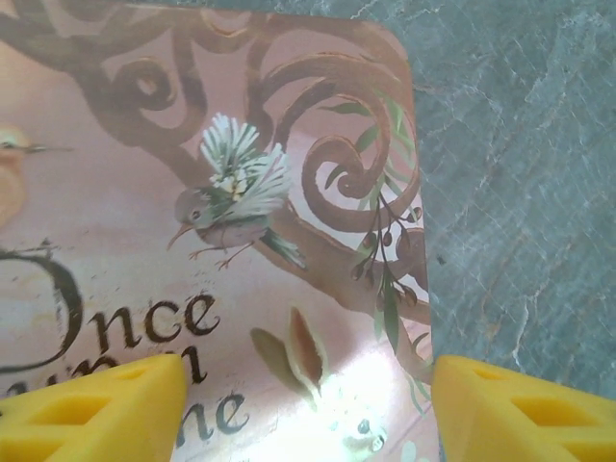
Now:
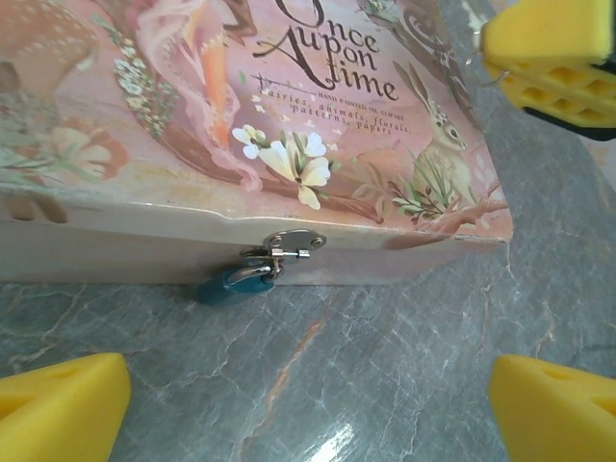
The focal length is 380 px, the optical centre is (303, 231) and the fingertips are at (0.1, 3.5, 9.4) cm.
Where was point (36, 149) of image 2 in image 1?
out of view
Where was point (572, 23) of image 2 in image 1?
out of view
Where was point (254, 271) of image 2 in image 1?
out of view
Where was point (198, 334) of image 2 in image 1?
out of view
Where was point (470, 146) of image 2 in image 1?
[393, 437]
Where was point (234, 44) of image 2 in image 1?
out of view
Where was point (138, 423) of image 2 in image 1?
out of view
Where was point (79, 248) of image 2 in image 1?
out of view
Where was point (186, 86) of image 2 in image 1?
out of view
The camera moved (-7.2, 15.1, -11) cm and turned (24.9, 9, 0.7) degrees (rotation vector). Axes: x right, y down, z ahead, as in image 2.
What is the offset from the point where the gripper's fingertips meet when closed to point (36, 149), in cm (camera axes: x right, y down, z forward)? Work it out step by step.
Match in image 1: out of view, so can't triangulate
Estimated depth ≈ 8.9 cm
Right of the camera = (x − centre x) × depth / focal length = (36 − 303) × 8.9 / 380 = -6.3 cm
Down from the camera = (y − centre y) × depth / focal length = (149 − 231) × 8.9 / 380 = -1.9 cm
Offset = (right, down, depth) − fingertips = (-6.3, -1.9, 8.9) − (0.1, 3.5, 9.4) = (-6.4, -5.4, -0.5) cm
Between the fingers? no
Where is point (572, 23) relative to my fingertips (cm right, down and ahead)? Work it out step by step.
Match in image 1: out of view, so can't triangulate
Estimated depth ≈ 12.4 cm
Right of the camera ≈ 8.9 cm
Down from the camera ≈ -6.9 cm
Offset = (right, down, depth) − fingertips = (8.9, -6.9, 12.4) − (0.1, 3.5, 9.4) = (8.8, -10.4, 3.0) cm
Between the fingers? no
